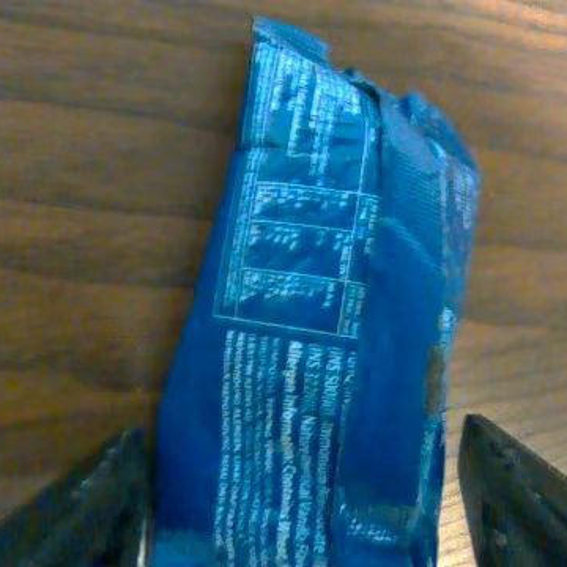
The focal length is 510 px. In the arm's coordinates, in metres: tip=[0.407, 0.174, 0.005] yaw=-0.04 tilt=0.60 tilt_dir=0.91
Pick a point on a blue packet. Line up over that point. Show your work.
Blue packet: pixel (300, 466)
Spot straight below the gripper: (288, 469)
Error right in the image ≈ -0.005 m, after correcting for the viewing angle (in raw pixels, the point is right of the landing spot)
Error up in the image ≈ 0.006 m
Image right, in the arm's axes = (cos(yaw), sin(yaw)) = (cos(-0.04), sin(-0.04)) = (0.999, -0.040)
Image up, in the arm's axes = (-sin(yaw), cos(yaw)) = (0.040, 0.999)
Move = error right × image right + error up × image up = -0.005 × (0.999, -0.040) + 0.006 × (0.040, 0.999) = (-0.005, 0.006) m
Target = tip + move = (0.407, 0.174) + (-0.005, 0.006) = (0.402, 0.180) m
Distance to move = √((-0.005)² + 0.006²) = 0.008 m
Lined up before the move (within 0.02 m)? 0.008 < 0.02, so yes
